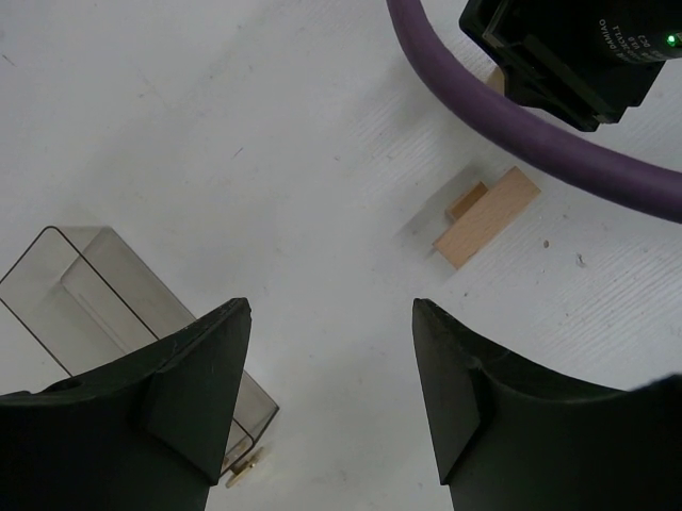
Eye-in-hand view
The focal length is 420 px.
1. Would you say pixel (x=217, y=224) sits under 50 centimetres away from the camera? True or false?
true
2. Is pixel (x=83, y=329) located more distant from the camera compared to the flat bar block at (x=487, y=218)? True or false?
true
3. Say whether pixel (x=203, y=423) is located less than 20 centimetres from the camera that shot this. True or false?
true
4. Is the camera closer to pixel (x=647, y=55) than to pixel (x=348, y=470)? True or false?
true
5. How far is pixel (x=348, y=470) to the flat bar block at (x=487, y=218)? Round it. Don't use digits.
twenty-four centimetres
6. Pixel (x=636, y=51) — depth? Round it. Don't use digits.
sixteen centimetres
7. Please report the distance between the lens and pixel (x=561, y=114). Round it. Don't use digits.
twenty-five centimetres
